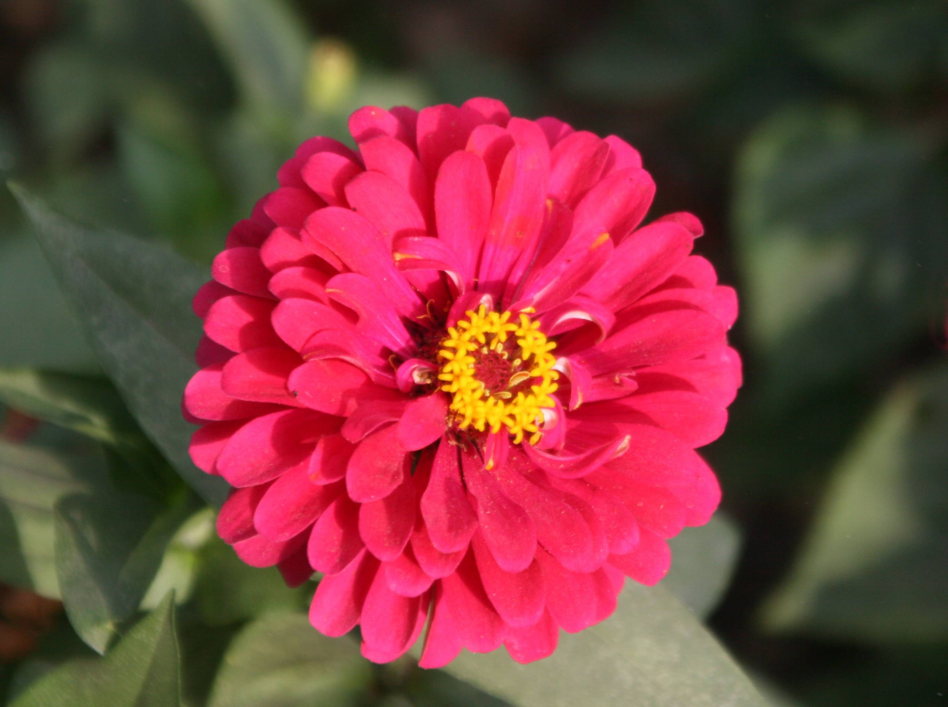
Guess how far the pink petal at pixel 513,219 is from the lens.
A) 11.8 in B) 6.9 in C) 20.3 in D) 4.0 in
B)
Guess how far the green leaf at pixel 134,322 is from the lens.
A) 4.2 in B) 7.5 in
B)
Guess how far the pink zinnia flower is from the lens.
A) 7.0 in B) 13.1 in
A)
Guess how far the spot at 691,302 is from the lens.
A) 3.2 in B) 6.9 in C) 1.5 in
B)
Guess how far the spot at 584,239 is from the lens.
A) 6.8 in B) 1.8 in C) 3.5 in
A)
